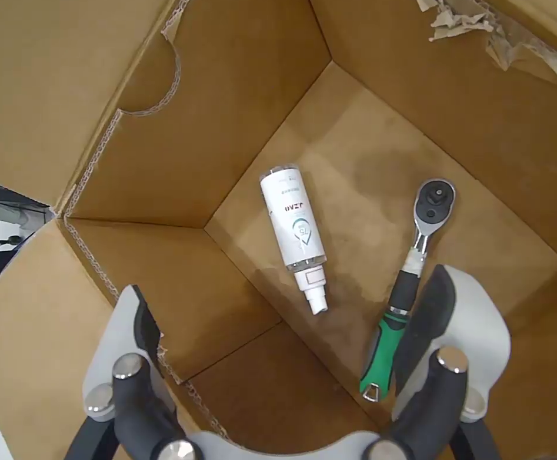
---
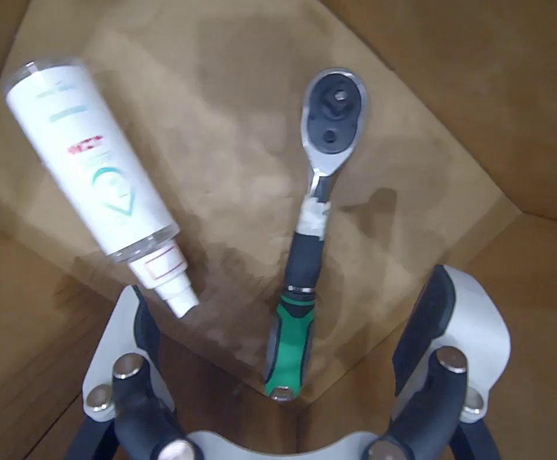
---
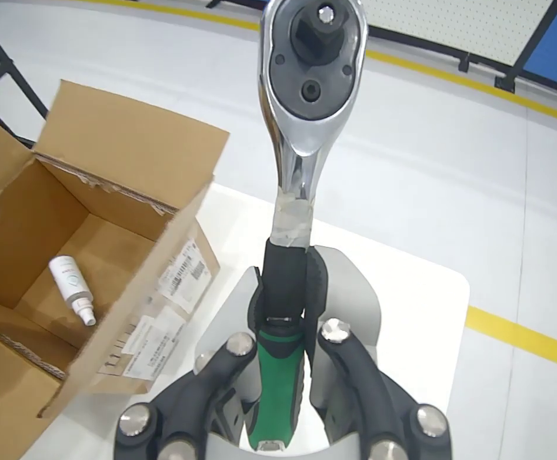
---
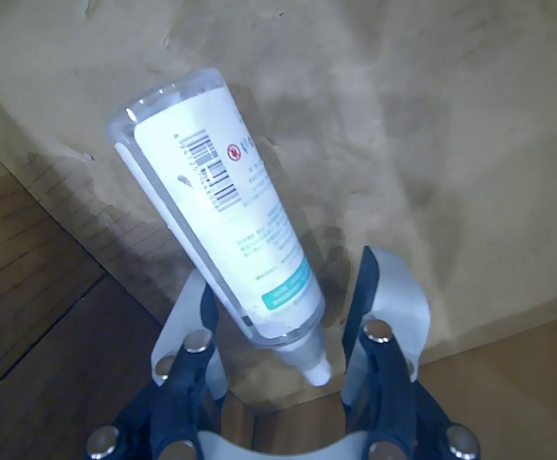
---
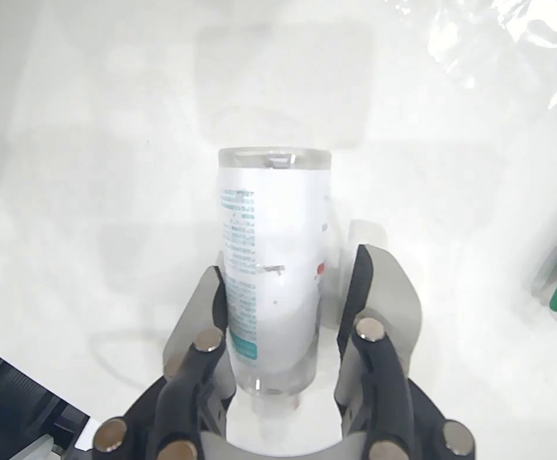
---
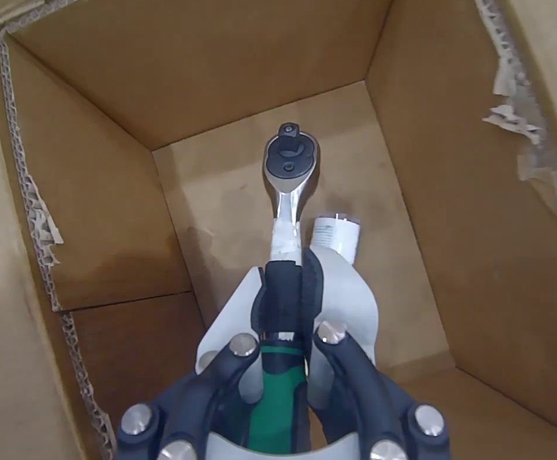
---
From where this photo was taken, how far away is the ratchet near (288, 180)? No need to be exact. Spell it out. One hundred forty-two millimetres
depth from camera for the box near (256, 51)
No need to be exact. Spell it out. Two hundred three millimetres
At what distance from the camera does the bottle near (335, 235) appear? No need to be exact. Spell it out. Two hundred twenty-three millimetres
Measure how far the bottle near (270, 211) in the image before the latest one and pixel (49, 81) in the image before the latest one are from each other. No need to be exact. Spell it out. One hundred eighteen millimetres
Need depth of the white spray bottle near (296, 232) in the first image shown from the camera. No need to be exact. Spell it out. Two hundred forty-eight millimetres
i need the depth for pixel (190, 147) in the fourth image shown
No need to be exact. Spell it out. Seventy-nine millimetres
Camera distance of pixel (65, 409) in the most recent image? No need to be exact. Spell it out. One hundred eleven millimetres
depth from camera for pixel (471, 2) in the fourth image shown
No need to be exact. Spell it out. Eighty-seven millimetres
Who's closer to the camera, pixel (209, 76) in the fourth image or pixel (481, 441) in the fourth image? Pixel (209, 76) in the fourth image
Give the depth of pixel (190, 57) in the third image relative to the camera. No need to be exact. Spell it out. One thousand nine hundred seventy-three millimetres
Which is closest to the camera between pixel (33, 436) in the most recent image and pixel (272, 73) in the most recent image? Pixel (33, 436) in the most recent image
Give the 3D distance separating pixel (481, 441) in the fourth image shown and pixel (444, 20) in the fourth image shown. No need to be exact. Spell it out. One hundred seventy-six millimetres
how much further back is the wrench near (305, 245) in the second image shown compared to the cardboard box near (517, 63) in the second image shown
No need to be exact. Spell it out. Eighty-one millimetres
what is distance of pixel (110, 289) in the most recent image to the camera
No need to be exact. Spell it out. One hundred sixty-two millimetres
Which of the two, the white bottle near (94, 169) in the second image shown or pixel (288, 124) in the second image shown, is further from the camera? Pixel (288, 124) in the second image shown
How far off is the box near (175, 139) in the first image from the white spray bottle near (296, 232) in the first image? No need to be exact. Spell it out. One hundred twenty millimetres
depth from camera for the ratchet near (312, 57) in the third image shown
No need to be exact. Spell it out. Ninety millimetres
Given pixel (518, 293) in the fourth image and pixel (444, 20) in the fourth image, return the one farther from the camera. Pixel (518, 293) in the fourth image
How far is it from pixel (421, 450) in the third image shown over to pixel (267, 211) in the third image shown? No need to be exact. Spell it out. Five hundred twelve millimetres
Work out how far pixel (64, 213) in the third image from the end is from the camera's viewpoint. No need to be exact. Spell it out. One hundred thirty-five millimetres
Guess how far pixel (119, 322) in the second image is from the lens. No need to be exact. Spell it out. Ninety-five millimetres
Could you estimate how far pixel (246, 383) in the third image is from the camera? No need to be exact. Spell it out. Eighty millimetres
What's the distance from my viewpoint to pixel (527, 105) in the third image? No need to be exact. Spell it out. One thousand six hundred ninety-eight millimetres
